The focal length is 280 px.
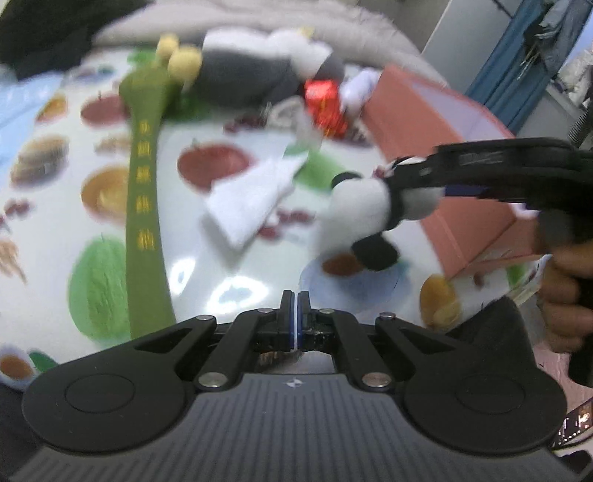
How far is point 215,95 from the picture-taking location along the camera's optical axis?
1.080 feet

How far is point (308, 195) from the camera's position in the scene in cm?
31.8

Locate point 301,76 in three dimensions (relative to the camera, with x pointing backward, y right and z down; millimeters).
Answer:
(-394, 9, -249)

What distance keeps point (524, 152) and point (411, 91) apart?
0.31 meters

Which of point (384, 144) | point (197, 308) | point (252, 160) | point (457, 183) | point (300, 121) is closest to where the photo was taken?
point (457, 183)

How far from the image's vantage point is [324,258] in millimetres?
270

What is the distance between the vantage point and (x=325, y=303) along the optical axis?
9.62 inches

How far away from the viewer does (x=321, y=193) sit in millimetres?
325

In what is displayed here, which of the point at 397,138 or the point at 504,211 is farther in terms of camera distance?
the point at 397,138

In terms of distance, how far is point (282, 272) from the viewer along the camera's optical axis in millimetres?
250

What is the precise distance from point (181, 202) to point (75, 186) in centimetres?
13.4

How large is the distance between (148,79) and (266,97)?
0.573 ft

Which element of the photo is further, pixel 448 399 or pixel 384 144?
pixel 384 144

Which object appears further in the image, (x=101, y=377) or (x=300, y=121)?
(x=300, y=121)

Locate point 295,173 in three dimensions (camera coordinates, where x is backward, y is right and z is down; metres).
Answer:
(-0.323, 0.000, -0.070)

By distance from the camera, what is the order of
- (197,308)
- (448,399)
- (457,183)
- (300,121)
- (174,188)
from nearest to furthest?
1. (448,399)
2. (457,183)
3. (197,308)
4. (174,188)
5. (300,121)

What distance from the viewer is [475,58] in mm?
1621

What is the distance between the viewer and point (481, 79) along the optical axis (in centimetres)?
177.5

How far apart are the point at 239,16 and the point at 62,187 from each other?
0.56m

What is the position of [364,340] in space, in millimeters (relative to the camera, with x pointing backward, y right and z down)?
(-80, 21, 33)

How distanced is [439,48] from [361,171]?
78.76 inches

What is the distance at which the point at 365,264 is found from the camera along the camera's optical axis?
22.4cm

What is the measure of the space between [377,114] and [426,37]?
5.898ft
